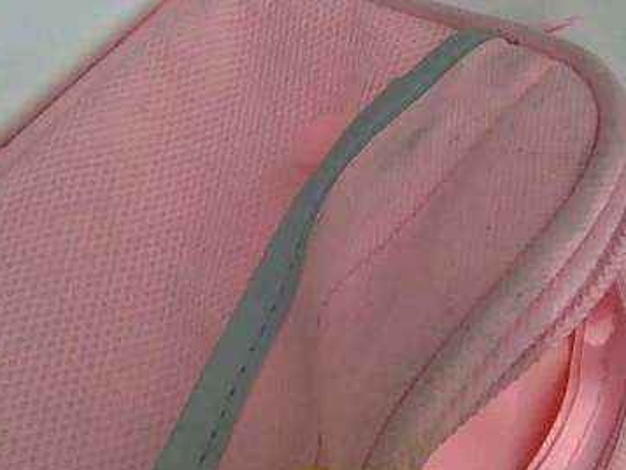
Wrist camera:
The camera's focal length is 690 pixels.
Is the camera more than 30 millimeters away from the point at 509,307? Yes.
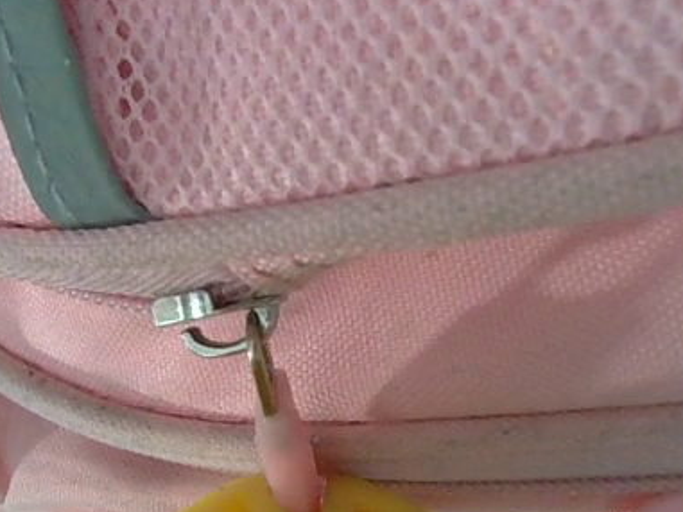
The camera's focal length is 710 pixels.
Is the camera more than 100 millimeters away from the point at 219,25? No.
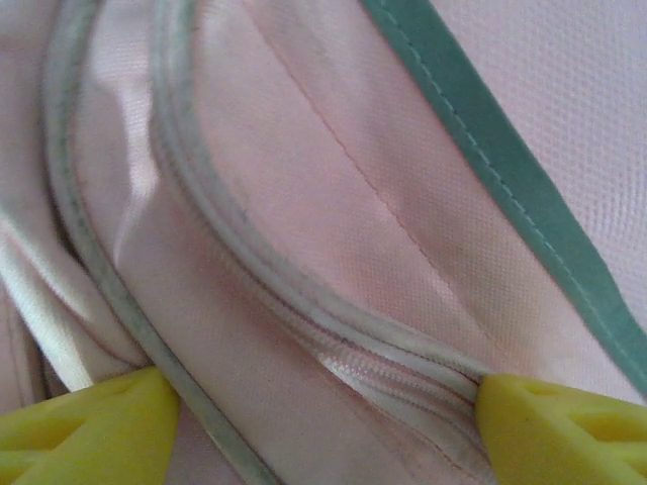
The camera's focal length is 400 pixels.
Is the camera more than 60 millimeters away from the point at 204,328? Yes.
